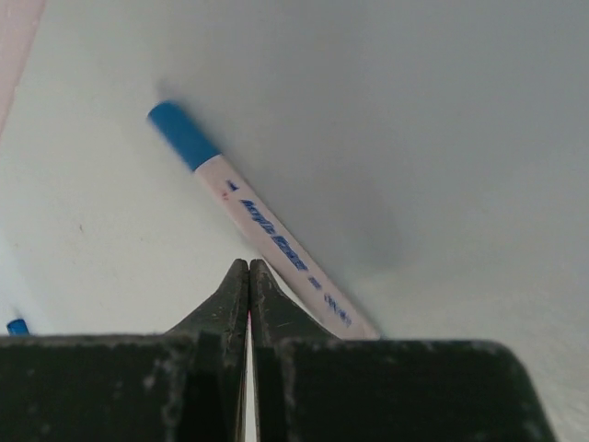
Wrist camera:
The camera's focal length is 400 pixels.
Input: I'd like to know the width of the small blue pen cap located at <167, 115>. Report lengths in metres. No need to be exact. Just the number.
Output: 0.01
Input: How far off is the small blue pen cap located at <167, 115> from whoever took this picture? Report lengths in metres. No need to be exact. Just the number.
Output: 0.15
